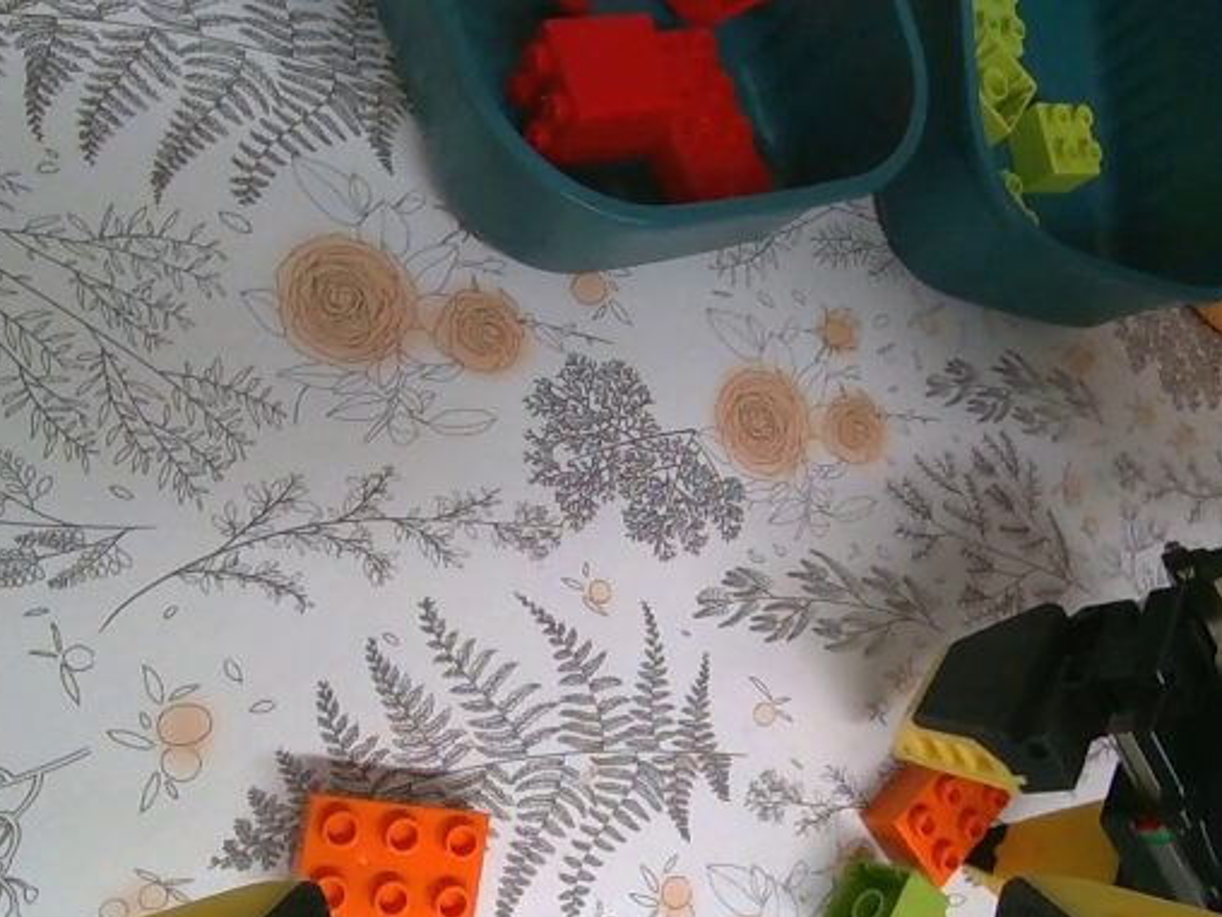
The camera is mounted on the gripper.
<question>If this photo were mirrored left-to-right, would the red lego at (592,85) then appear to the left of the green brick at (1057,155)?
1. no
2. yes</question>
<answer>1.</answer>
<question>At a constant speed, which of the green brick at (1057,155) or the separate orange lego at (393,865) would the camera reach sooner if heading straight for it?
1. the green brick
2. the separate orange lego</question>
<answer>2.</answer>
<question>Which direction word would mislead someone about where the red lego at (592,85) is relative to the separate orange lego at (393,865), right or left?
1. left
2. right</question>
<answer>1.</answer>
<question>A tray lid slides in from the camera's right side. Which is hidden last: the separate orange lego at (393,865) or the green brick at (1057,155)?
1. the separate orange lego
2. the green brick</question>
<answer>1.</answer>
